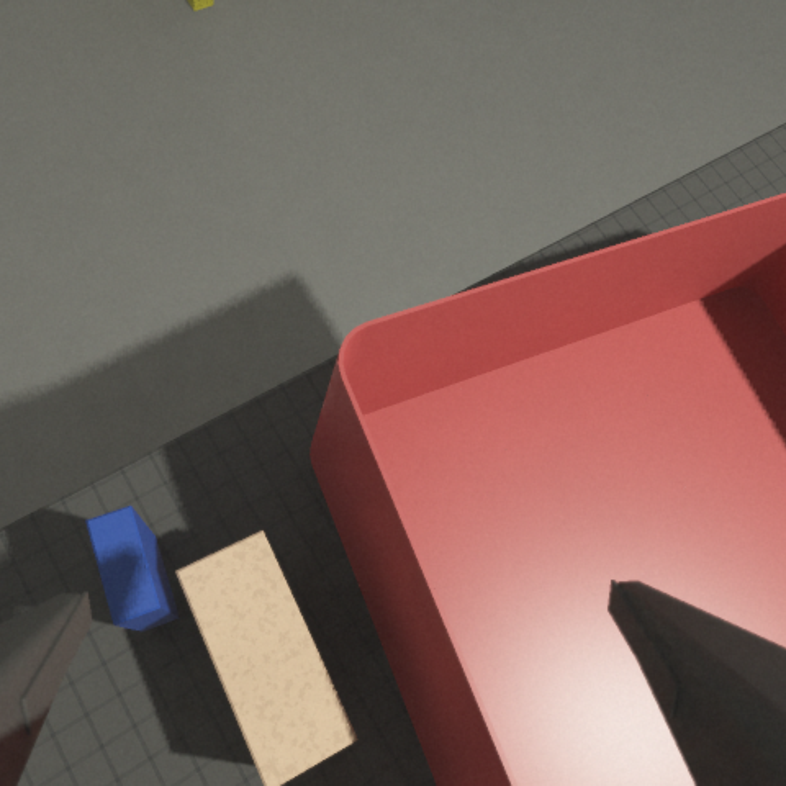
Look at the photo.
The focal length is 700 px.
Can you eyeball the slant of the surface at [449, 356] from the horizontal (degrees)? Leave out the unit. 90
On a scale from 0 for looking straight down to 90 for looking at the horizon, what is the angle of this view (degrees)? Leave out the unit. 23
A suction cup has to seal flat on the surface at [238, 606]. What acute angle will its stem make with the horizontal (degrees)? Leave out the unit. 90
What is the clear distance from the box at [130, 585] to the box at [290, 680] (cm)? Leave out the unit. 0.7
